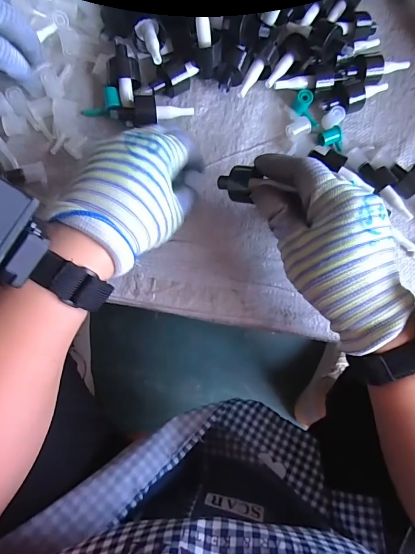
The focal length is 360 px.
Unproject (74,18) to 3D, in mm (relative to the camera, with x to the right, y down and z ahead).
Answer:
(-126, -245, 338)

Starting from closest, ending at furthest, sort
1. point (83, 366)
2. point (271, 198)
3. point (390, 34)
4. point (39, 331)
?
point (39, 331), point (271, 198), point (390, 34), point (83, 366)

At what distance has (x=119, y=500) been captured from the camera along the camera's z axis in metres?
0.308

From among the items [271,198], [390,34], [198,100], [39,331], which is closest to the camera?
[39,331]

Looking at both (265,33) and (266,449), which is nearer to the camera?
(265,33)

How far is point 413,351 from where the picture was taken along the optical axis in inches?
9.48

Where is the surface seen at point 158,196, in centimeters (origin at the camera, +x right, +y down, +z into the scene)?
(-3.6, -5.8, 25.9)

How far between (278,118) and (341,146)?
2.83 inches

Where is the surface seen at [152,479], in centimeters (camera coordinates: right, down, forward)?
(-5.0, 18.5, 32.7)

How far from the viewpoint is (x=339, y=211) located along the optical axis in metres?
0.239

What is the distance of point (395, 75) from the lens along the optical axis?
39.0 centimetres

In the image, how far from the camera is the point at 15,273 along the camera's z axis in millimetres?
207

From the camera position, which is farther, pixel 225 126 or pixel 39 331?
pixel 225 126

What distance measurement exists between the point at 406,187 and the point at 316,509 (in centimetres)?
33.1

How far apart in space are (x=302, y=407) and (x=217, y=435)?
401 millimetres

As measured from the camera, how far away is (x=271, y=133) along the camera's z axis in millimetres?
365

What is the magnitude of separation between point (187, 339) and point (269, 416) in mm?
353

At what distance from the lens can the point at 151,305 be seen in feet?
1.094

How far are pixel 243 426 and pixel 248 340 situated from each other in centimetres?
34.9

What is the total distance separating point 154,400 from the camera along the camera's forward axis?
71.4 cm

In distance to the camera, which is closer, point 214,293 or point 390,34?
point 214,293

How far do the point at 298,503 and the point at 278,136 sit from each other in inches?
14.48

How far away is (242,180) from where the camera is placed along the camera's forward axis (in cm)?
29.2
